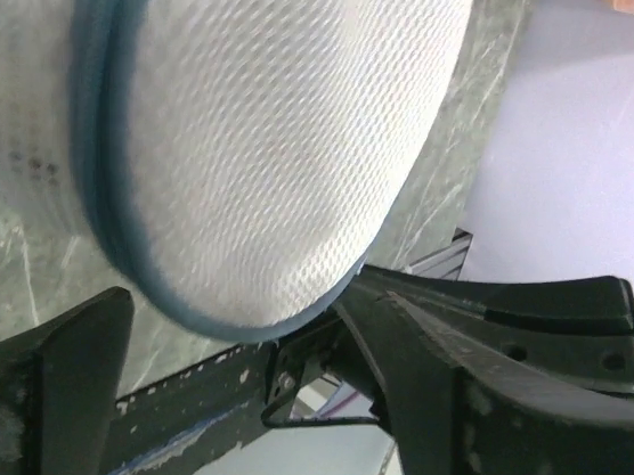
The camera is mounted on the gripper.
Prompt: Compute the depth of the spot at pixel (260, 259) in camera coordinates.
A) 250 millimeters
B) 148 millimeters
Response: B

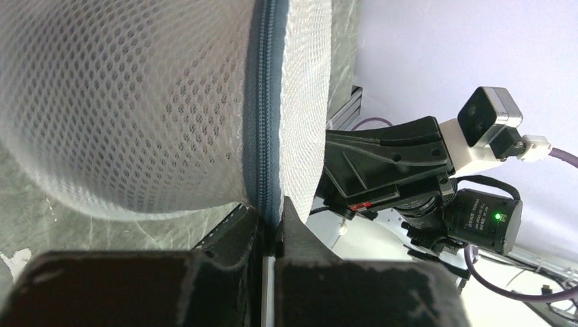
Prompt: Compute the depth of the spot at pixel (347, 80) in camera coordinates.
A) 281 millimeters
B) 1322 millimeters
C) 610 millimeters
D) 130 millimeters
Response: C

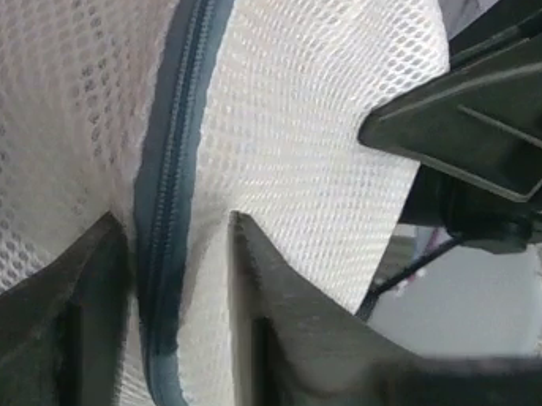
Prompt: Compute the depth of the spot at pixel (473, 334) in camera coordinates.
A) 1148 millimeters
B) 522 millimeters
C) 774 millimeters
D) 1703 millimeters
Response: C

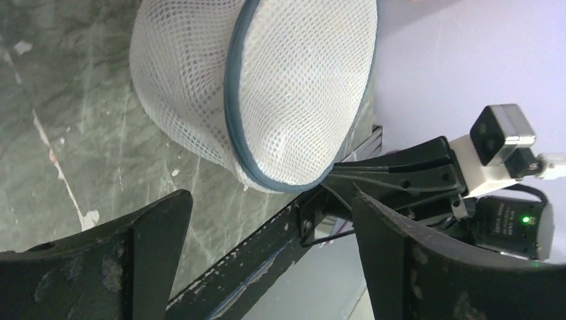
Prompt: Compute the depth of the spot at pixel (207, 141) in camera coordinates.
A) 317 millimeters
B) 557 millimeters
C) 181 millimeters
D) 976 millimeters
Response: C

